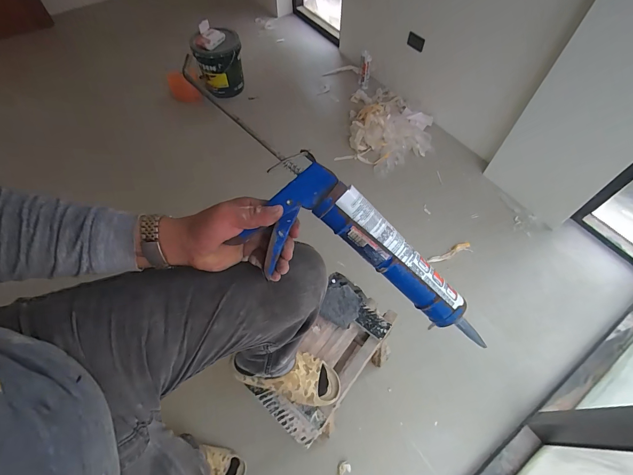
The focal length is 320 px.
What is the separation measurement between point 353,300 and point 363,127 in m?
1.267

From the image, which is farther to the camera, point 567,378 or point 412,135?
point 412,135

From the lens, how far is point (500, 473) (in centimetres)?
110.3

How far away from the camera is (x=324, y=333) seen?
3.059 feet

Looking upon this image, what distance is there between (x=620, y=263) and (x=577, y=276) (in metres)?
0.261

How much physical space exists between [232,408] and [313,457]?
344 millimetres

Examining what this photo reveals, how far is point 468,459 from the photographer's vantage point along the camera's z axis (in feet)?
3.744

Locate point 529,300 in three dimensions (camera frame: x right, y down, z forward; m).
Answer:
(0.962, 0.286, 1.448)

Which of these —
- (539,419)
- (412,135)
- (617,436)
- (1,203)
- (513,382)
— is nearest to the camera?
(1,203)

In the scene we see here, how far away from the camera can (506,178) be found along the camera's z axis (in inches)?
71.43

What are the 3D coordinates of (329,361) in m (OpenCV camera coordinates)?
(0.036, 0.339, 0.875)

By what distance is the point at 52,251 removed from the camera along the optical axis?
0.340m

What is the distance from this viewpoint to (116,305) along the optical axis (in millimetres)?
390

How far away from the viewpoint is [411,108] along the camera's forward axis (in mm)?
2009

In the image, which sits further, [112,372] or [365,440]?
[365,440]

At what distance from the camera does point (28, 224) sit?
0.327 m

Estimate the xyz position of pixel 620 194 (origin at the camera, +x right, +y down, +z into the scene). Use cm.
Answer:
(146.5, -20.7, 154.3)

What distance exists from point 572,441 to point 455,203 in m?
1.110

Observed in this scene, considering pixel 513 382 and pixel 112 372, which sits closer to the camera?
pixel 112 372

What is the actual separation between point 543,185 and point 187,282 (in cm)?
199.5

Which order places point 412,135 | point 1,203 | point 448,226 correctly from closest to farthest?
point 1,203, point 448,226, point 412,135

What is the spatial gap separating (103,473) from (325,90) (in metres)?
2.374

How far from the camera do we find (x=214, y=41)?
1.954 m
